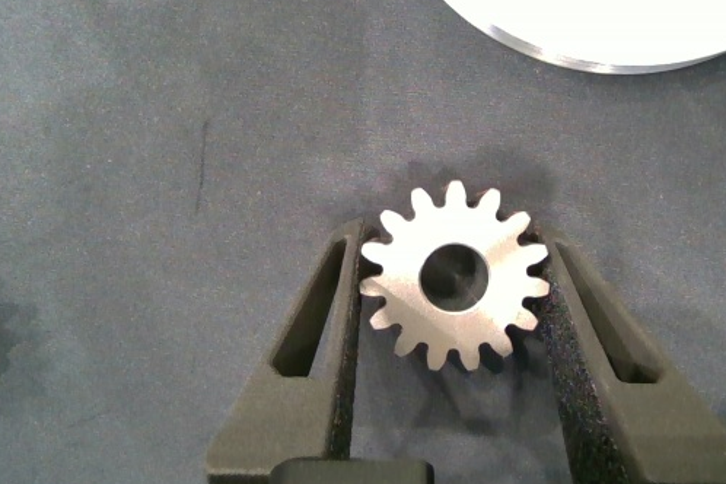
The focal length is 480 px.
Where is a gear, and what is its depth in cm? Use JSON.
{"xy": [454, 283], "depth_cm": 12.7}
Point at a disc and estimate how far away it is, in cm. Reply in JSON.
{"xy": [592, 31], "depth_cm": 11.7}
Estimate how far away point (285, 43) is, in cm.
12.5
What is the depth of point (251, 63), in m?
0.125
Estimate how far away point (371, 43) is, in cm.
12.5
